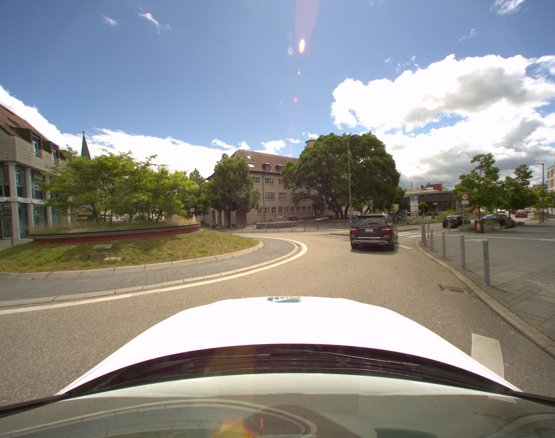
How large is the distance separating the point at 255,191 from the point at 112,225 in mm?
28136

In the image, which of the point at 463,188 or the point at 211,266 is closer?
the point at 211,266

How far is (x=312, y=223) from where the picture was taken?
34843 mm

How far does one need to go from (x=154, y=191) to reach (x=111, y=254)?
3535mm

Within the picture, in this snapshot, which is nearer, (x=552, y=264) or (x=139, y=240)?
(x=552, y=264)

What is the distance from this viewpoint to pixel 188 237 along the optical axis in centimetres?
951

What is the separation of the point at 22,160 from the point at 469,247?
34.6 metres

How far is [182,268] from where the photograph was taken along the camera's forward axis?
6730 millimetres

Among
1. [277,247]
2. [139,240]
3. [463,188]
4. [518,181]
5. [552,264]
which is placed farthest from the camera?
[518,181]

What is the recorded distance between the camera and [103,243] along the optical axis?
7.78 meters

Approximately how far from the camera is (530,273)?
5.23 meters

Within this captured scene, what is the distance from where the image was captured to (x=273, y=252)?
31.2ft

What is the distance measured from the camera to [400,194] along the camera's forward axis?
4426 centimetres

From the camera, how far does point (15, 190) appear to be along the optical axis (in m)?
19.0

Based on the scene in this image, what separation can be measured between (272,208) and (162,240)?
40.7m

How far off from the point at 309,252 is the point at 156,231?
6.74 metres

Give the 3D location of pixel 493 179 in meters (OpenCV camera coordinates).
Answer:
(35.21, -6.32, 34.44)

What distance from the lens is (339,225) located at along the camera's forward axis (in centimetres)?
3092

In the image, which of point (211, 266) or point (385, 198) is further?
point (385, 198)

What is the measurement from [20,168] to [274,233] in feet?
84.0

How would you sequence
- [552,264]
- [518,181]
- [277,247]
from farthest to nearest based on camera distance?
[518,181], [277,247], [552,264]

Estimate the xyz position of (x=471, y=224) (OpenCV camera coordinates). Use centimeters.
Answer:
(1764, 61, 1923)

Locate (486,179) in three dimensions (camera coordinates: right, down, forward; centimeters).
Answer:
(3192, -583, 3229)
